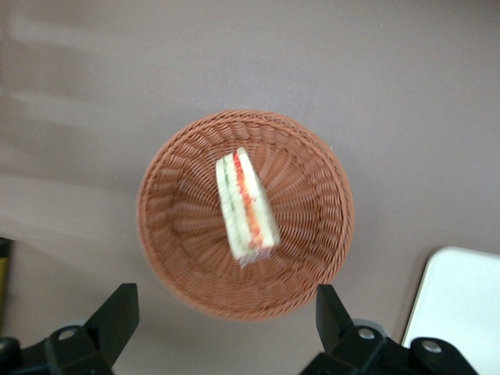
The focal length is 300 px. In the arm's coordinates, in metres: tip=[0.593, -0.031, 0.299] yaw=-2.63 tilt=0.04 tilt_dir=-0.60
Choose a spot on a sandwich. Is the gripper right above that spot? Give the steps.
Sandwich: at (246, 205)
Spot straight below the gripper: (244, 216)
Error right in the image: about 0.004 m
Error up in the image: about 0.011 m
Image right, in the arm's axes = (cos(yaw), sin(yaw)) = (cos(-2.63), sin(-2.63)) = (-0.872, -0.490)
Image up, in the arm's axes = (-sin(yaw), cos(yaw)) = (0.490, -0.872)
Move = error right * image right + error up * image up = 0.004 * (-0.872, -0.490) + 0.011 * (0.490, -0.872) = (0.002, -0.012) m
Goal = tip + move = (0.593, -0.031) + (0.002, -0.012) = (0.595, -0.043) m
Distance to move = sqrt(0.002^2 + (-0.012)^2) = 0.012 m
Lined up (within 0.02 m)? 0.012 < 0.02, so yes
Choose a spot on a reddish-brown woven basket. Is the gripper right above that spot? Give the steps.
Reddish-brown woven basket: at (164, 258)
Spot straight below the gripper: (244, 216)
Error right in the image: about -0.118 m
Error up in the image: about -0.075 m
Image right, in the arm's axes = (cos(yaw), sin(yaw)) = (cos(-2.63), sin(-2.63)) = (-0.872, -0.490)
Image up, in the arm's axes = (-sin(yaw), cos(yaw)) = (0.490, -0.872)
Move = error right * image right + error up * image up = -0.118 * (-0.872, -0.490) + (-0.075) * (0.490, -0.872) = (0.066, 0.123) m
Goal = tip + move = (0.593, -0.031) + (0.066, 0.123) = (0.659, 0.092) m
Distance to move = sqrt(0.066^2 + 0.123^2) = 0.140 m
Lined up (within 0.02 m)? 0.140 >= 0.02, so no
